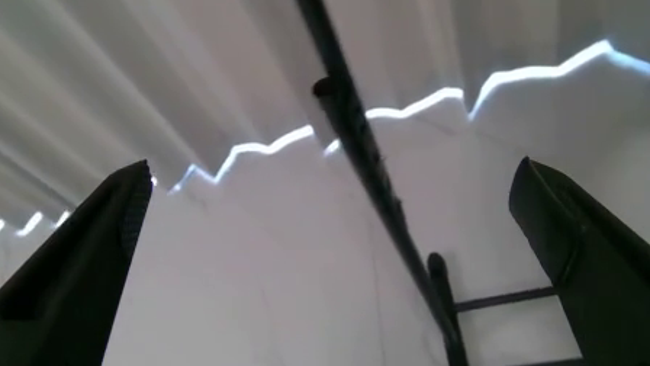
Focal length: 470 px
Pixel (556,67) is how far from the camera? 49.4in
Give the depth of pixel (97,77) relative to the camera. 46.3in
How far is pixel (208,220) from me, looking through this camera? 54.5in
If I'm looking through this camera, how far away is pixel (617,35)? 46.2in
What's the straight distance from pixel (97,77) over to pixel (617,35)? 50.6in
So how far away from us is pixel (257,50) in this picture? 46.0in
